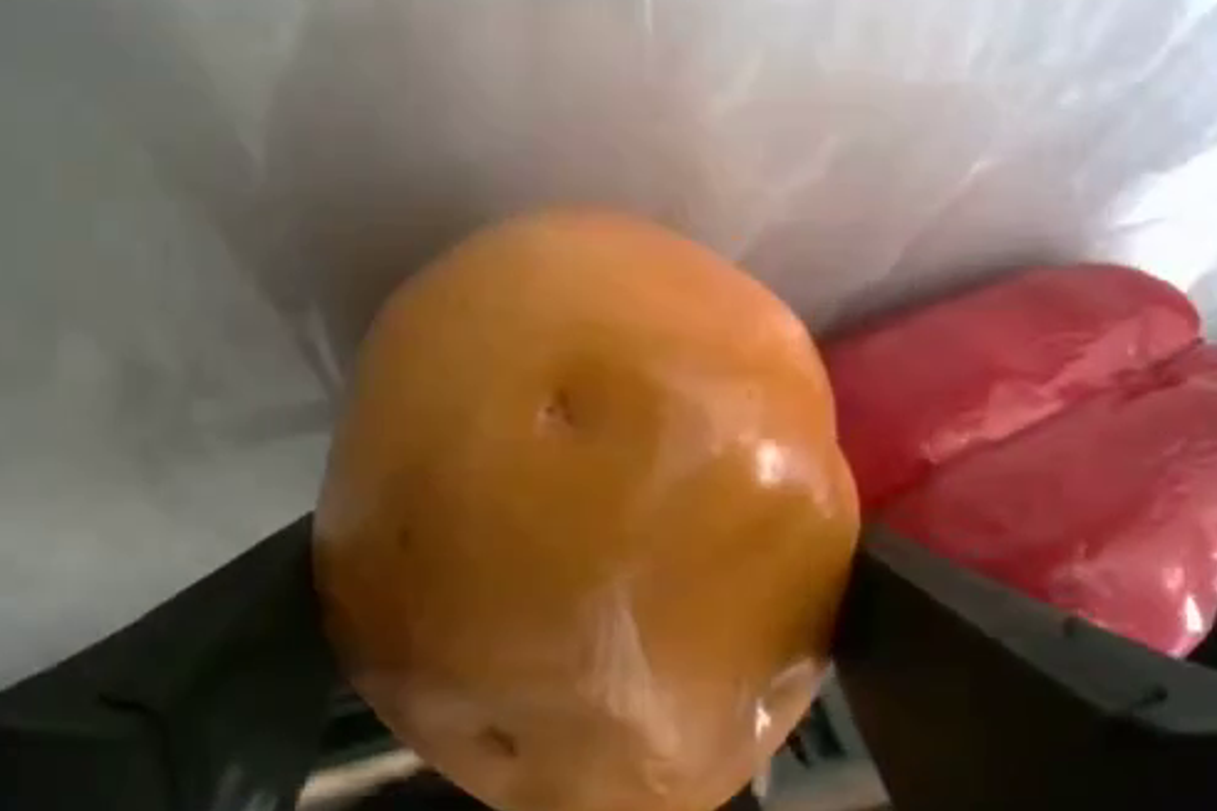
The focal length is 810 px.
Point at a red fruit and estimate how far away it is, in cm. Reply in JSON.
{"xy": [1064, 460], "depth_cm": 11.9}
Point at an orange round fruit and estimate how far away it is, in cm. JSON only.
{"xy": [583, 509], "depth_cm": 7.5}
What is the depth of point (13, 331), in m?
0.09
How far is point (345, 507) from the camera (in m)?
0.08
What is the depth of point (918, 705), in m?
0.08
